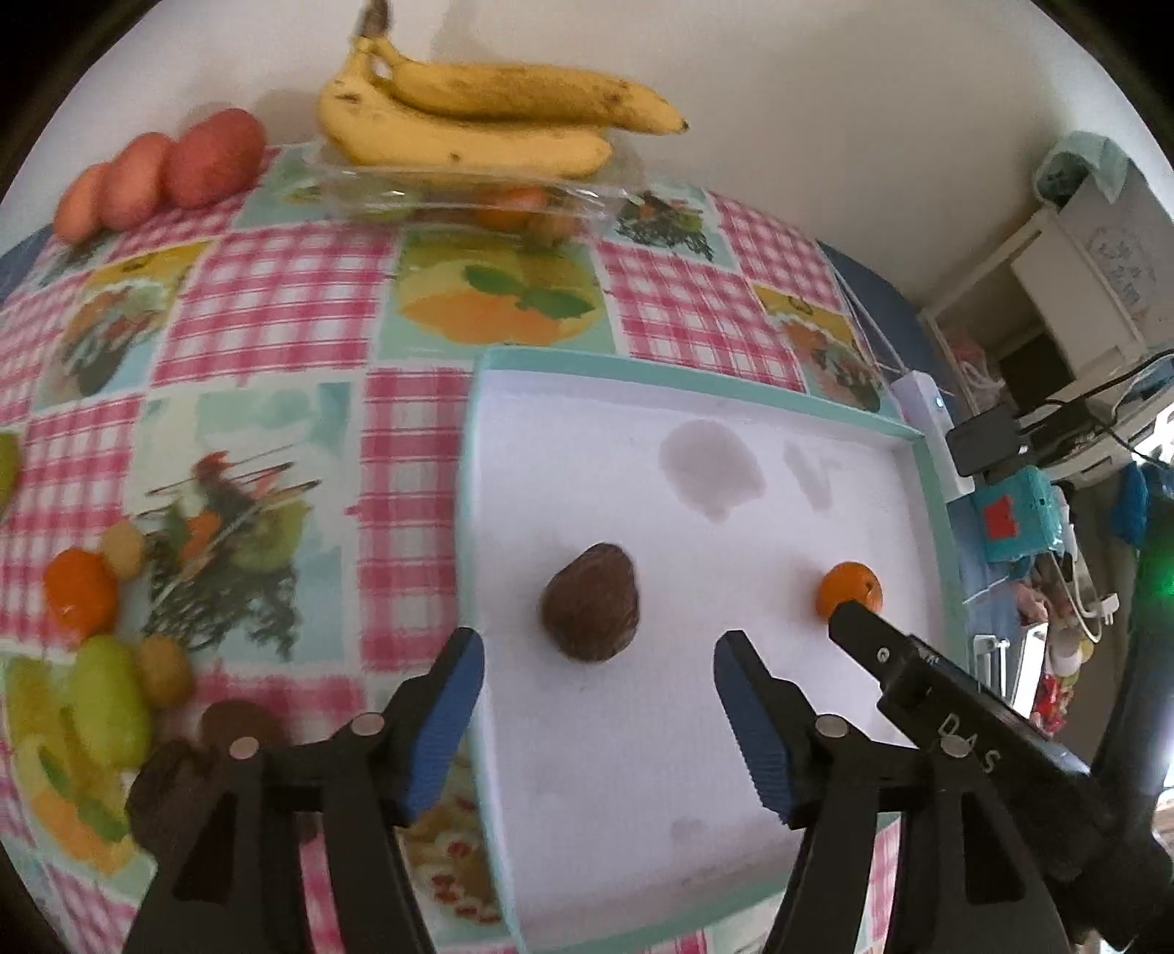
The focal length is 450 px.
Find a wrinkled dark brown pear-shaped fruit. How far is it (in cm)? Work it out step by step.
Position in the image: (588, 607)
Opposite edges: (553, 639), (635, 576)
Size in pixels = sqrt((635 - 553)^2 + (639 - 576)^2) = 103 px
Real size ≈ 3.4 cm
Depth = focal length * real size / size in pixels = 450 * 3.4 / 103 = 14.9 cm
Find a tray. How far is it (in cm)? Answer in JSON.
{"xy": [629, 829], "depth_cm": 14.8}
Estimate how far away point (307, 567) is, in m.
0.14
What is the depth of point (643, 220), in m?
0.28
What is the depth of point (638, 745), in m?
0.16
